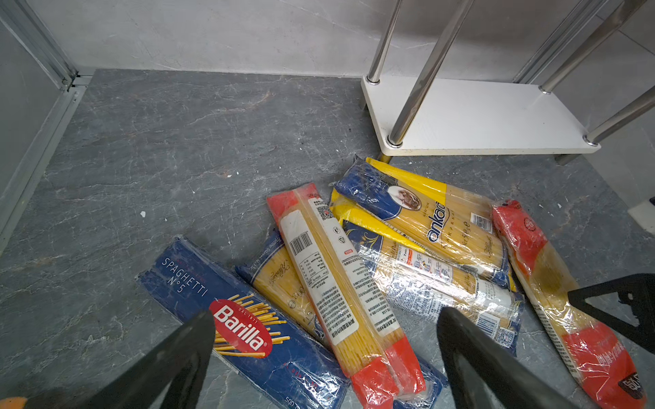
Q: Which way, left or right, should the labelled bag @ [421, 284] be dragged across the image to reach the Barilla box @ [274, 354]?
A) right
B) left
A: B) left
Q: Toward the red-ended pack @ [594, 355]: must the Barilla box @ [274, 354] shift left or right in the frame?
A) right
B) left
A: A) right
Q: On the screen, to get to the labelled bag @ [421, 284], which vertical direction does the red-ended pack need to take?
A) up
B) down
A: A) up
